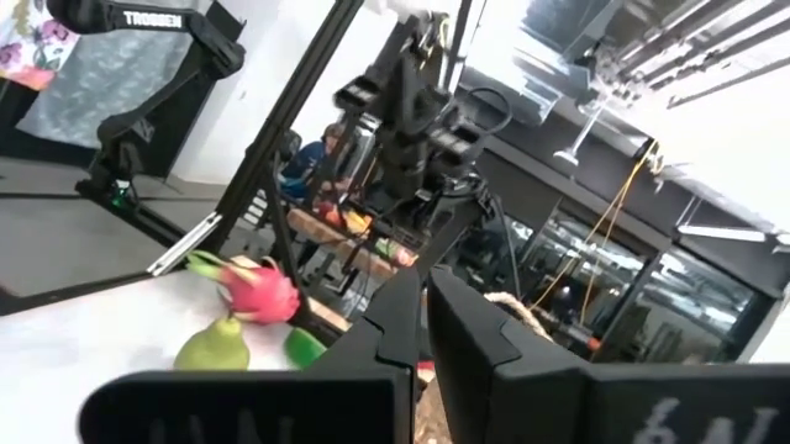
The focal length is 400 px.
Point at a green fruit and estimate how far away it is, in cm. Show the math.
Position in the image: (215, 350)
Endpoints: (185, 343), (245, 343)
Apparent span = 245 - 185 = 60 px
Physical span ≈ 6.3 cm
Distance = focal length · physical span / apparent span = 400 · 6.3 / 60 = 42.0 cm
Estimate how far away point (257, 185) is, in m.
0.74
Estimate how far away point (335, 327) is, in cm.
81.9
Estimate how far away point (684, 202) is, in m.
3.88
